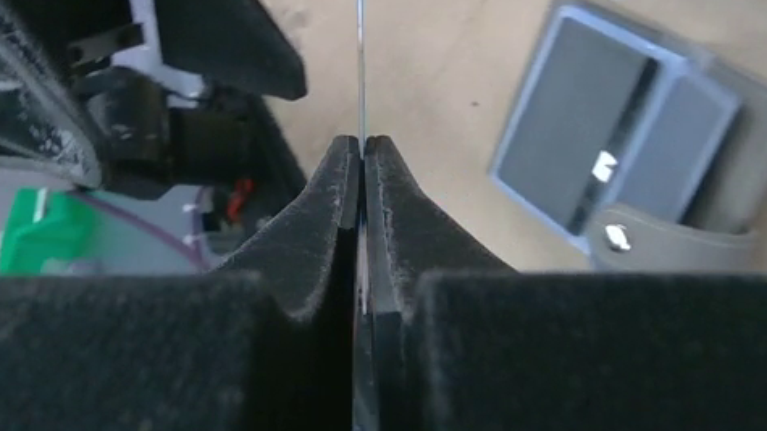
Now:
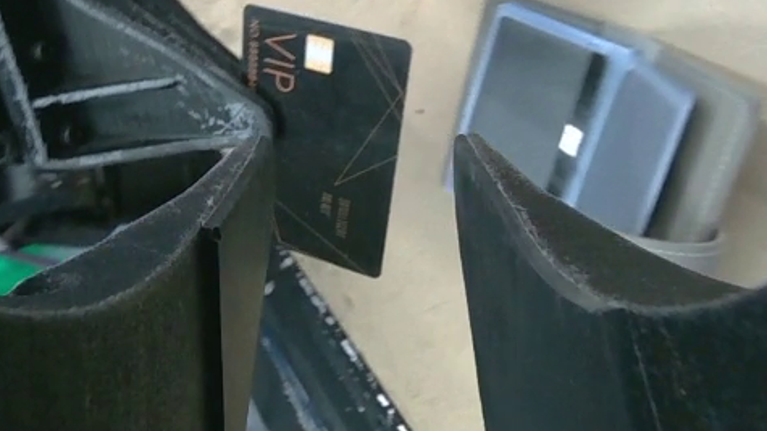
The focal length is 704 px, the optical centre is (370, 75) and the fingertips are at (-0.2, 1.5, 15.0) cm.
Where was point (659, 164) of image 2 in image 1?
[699, 160]
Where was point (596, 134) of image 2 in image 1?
[643, 133]
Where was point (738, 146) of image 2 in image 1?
out of view
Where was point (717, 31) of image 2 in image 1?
out of view
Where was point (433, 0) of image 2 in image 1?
out of view
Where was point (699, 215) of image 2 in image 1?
[733, 211]
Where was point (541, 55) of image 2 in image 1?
[598, 57]
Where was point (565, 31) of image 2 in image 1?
[624, 35]
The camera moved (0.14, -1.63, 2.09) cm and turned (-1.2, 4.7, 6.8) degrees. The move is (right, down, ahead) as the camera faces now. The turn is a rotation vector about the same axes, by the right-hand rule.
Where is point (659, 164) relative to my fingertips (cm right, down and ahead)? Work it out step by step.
In image 1: (699, 160)
Lens distortion: small
Corrected for the turn = (699, 160) rotated by (1.2, -4.7, -6.8) degrees = (637, 108)
Disparity in y = 108 - 164 = -56 px
Pixels from centre = 108 - 75 = 33 px
Depth = (focal length · move down - pixels from centre · move ahead) / disparity = (704 · (-1.63) - 33 · 2.09) / (-56) = (-1147.52 - 68.97) / (-56) = -1216.49 / (-56) = 21.7 cm
Right of the camera = (x - centre x) · depth / focal length = (659 - 370) · 21.7 / 704 = 8.9 cm
Down from the camera = (y - centre y) · depth / focal length = (164 - 75) · 21.7 / 704 = 2.7 cm
Offset = (right, down, depth) - fingertips = (8.9, 2.7, 21.7) - (-0.2, 1.5, 15.0) = (9.1, 1.2, 6.7) cm
Between the fingers? no
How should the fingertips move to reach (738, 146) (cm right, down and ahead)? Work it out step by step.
In image 1: out of view, so can't triangulate
Estimated depth ≈ 20.3 cm
Right of the camera = (x - centre x) · depth / focal length = (738 - 370) · 20.3 / 704 = 10.6 cm
Down from the camera = (y - centre y) · depth / focal length = (146 - 75) · 20.3 / 704 = 2.0 cm
Offset = (right, down, depth) - fingertips = (10.6, 2.0, 20.3) - (-0.2, 1.5, 15.0) = (10.8, 0.5, 5.3) cm
Between the fingers? no
